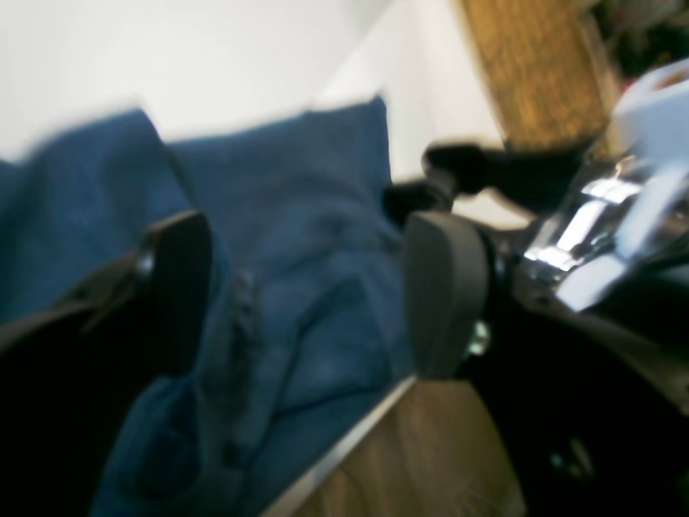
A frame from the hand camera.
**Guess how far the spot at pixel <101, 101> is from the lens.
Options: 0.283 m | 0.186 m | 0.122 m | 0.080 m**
0.186 m

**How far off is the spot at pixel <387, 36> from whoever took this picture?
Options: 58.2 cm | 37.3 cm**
37.3 cm

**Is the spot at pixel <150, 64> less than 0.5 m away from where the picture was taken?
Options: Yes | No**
Yes

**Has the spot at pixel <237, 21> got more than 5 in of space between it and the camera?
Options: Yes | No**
Yes

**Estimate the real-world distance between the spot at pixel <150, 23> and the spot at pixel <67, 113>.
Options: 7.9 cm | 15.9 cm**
7.9 cm

